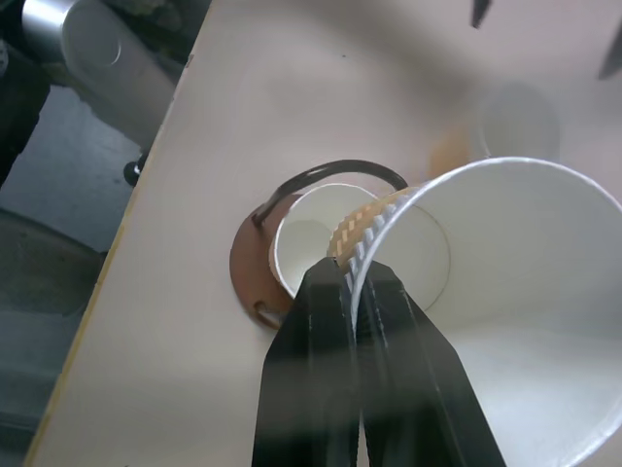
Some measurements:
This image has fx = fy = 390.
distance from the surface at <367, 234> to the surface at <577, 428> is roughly 0.063 m
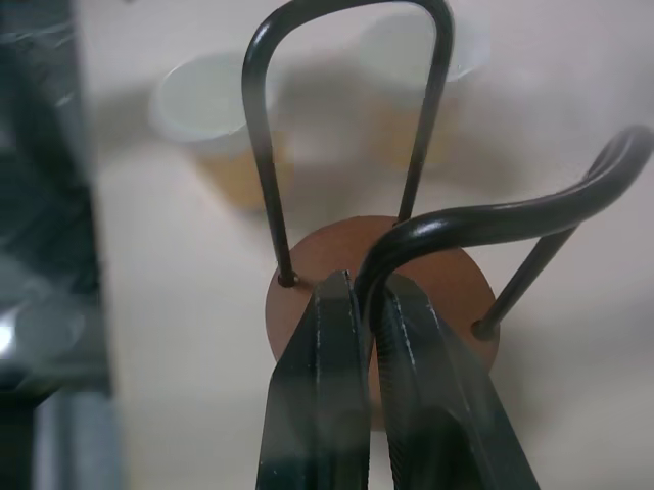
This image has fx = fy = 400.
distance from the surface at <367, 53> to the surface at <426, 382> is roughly 0.221 m
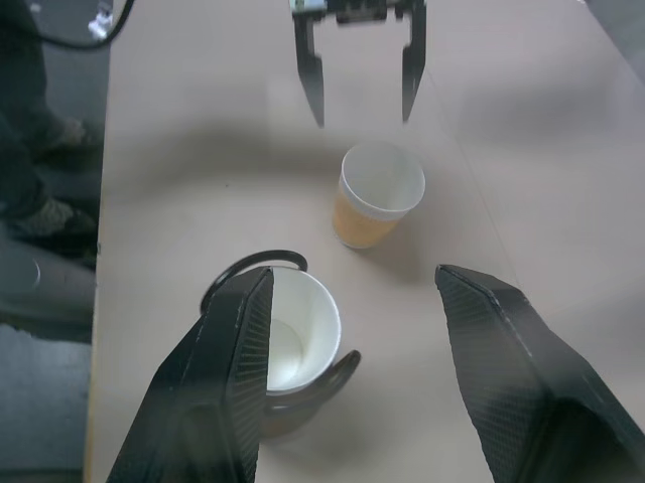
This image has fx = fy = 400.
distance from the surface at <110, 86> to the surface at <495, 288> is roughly 0.454 m
